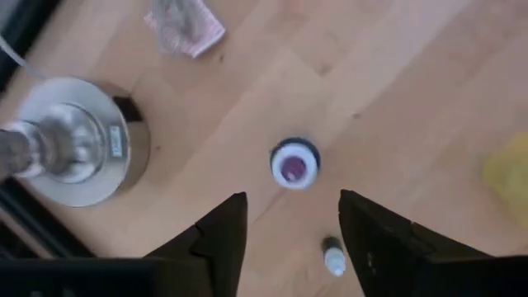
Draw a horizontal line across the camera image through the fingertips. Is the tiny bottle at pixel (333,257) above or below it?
below
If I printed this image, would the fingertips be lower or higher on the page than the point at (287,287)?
higher
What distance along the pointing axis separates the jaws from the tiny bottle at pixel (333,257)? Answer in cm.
9.7 cm
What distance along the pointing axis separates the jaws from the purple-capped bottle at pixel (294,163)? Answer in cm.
13.2 cm
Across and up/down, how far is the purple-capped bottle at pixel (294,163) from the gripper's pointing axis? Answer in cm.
1.6 cm to the right; 4.0 cm down
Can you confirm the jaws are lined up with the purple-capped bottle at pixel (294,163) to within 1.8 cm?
no
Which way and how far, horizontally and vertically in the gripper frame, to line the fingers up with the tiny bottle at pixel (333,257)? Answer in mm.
51 mm to the right; 117 mm down
